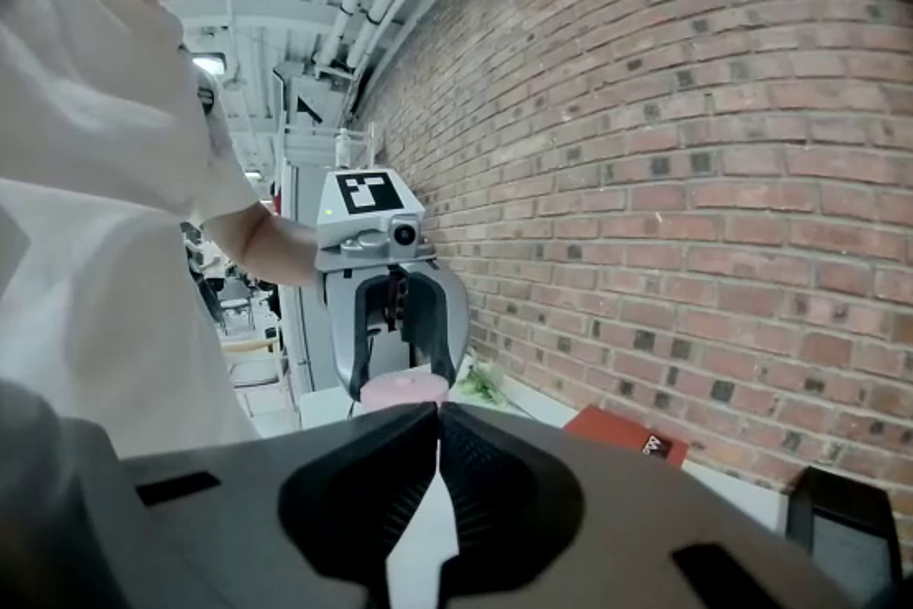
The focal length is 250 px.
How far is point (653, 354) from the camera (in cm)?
41.4
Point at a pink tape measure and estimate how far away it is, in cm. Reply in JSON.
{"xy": [400, 389], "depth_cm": 12.9}
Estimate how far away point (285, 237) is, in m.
0.309
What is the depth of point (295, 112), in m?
1.693
